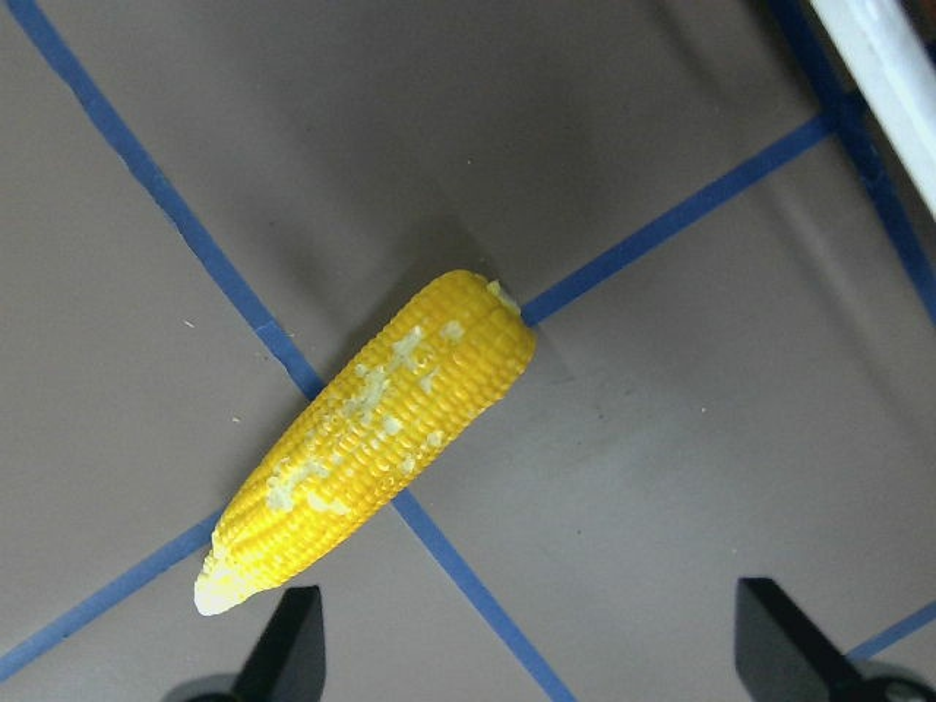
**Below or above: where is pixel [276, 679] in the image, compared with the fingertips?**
Below

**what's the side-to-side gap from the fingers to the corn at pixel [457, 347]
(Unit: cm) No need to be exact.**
Left: 2 cm

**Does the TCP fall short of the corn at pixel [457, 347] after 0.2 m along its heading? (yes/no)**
No

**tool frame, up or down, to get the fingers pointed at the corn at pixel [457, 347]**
Up

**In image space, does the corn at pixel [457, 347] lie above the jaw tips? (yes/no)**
Yes

